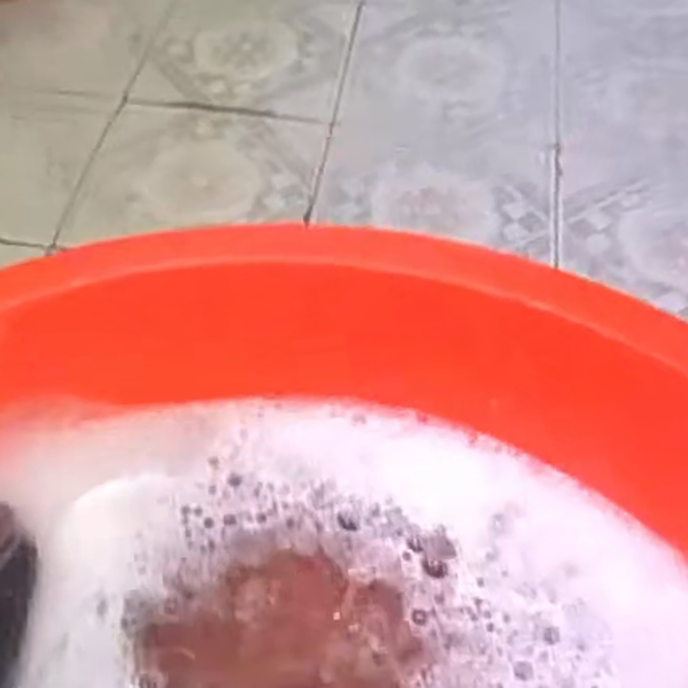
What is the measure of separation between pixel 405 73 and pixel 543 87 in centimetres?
13.3

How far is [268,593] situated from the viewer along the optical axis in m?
0.556

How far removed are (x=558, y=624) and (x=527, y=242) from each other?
0.351 m

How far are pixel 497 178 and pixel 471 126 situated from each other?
74mm

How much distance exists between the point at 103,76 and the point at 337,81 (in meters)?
0.234

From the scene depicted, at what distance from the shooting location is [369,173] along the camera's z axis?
861mm

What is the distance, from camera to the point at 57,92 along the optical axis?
0.928 m

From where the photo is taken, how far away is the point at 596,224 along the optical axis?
0.825m

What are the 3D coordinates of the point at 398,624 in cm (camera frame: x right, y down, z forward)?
(2.8, 15.3, 55.2)

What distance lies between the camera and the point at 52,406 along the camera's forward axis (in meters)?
0.570

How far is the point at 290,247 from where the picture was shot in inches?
22.97

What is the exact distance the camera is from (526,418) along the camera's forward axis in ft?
1.960

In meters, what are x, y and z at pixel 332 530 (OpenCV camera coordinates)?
(-0.008, 0.108, 0.581)

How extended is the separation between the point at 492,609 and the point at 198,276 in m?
0.250

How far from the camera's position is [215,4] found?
104.4cm

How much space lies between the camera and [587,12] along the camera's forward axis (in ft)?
3.437

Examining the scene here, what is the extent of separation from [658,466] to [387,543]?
0.508ft

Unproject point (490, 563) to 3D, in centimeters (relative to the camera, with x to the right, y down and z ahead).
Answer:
(8.1, 12.3, 57.3)
